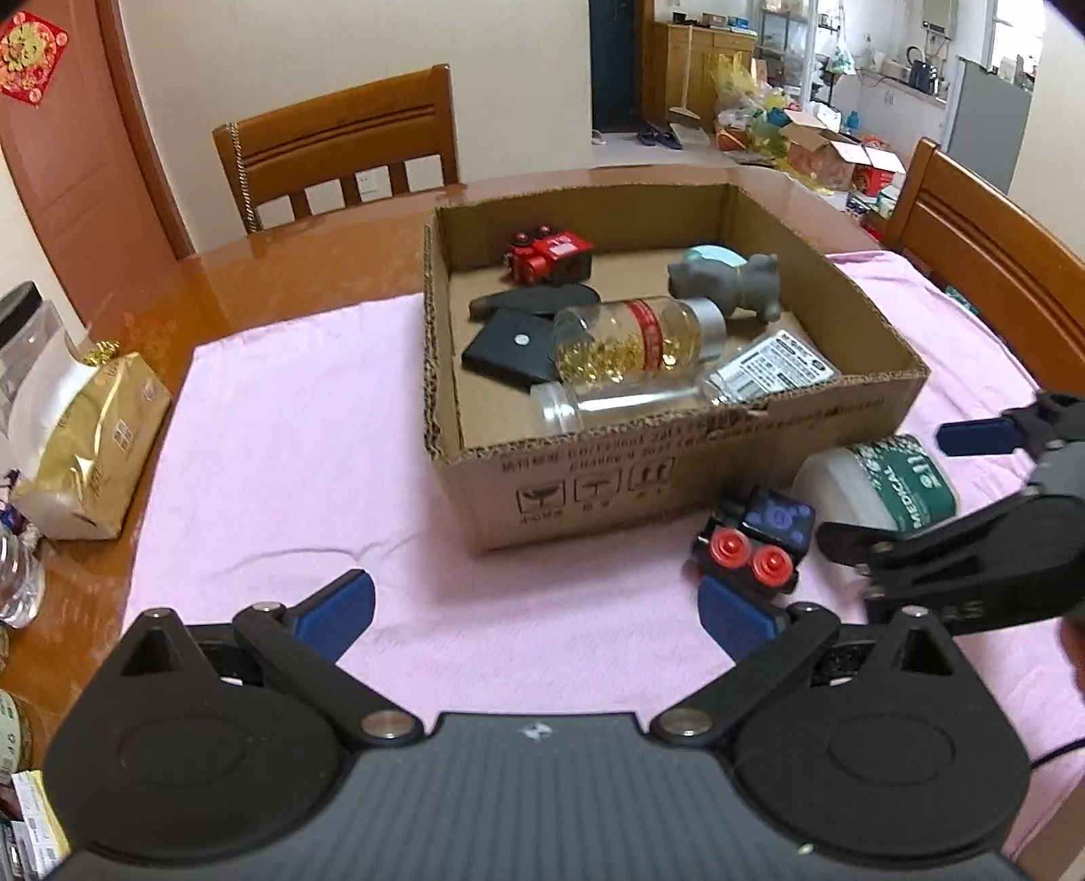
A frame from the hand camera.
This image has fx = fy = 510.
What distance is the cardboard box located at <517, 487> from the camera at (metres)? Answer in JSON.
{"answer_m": 0.198}
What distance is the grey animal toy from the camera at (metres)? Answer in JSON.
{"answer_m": 0.281}
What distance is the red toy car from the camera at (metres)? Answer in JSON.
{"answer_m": 0.338}
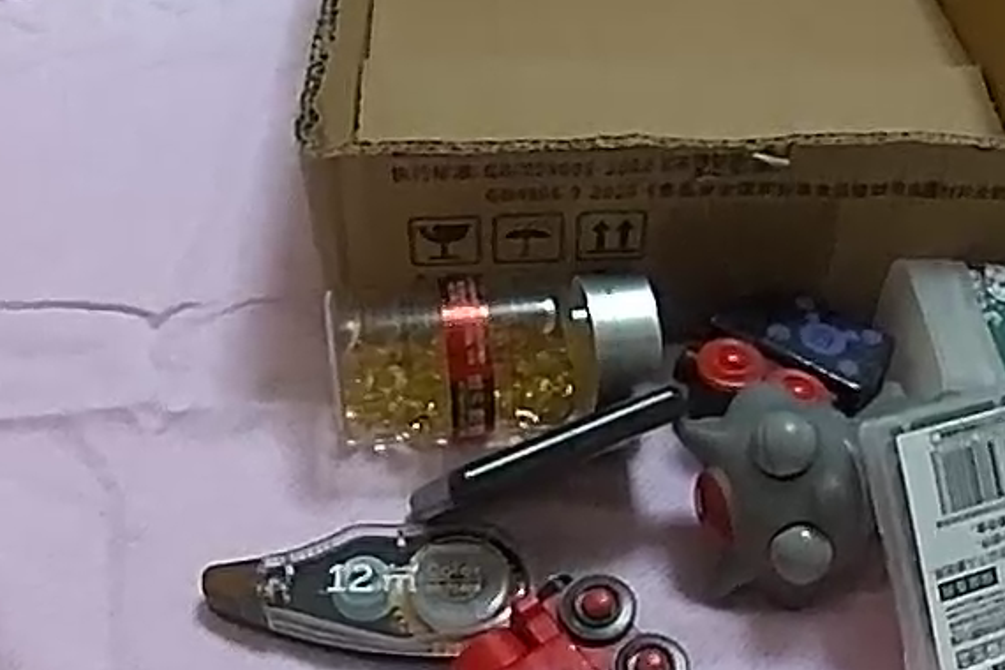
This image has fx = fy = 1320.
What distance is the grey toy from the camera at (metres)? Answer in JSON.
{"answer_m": 0.321}
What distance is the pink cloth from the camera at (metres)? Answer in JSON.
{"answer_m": 0.402}
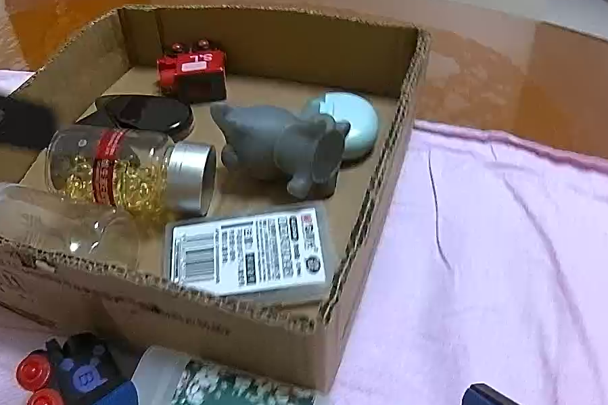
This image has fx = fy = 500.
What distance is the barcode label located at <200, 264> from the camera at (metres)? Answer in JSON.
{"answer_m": 0.250}
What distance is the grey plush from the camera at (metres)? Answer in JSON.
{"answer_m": 0.262}
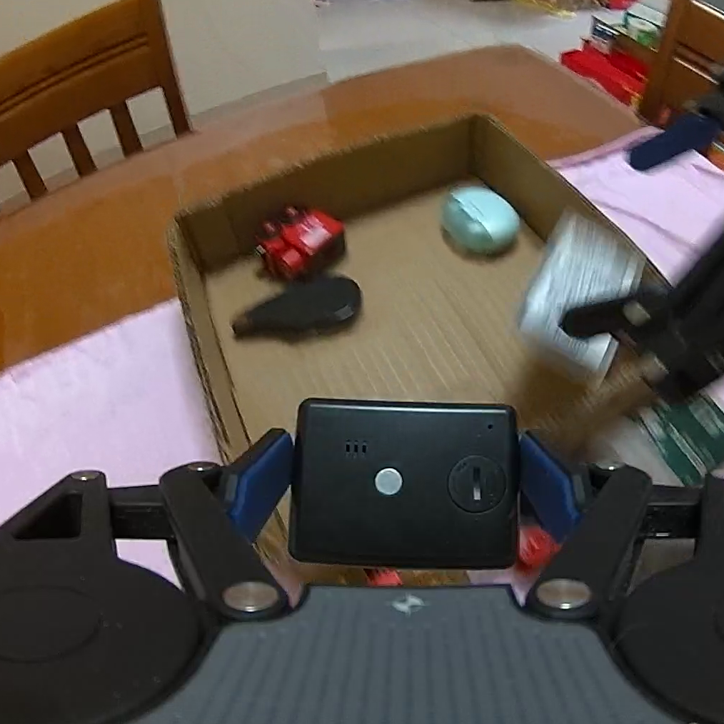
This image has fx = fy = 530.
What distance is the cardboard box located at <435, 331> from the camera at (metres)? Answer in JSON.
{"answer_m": 0.337}
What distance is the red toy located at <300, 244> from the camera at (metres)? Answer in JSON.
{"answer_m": 0.351}
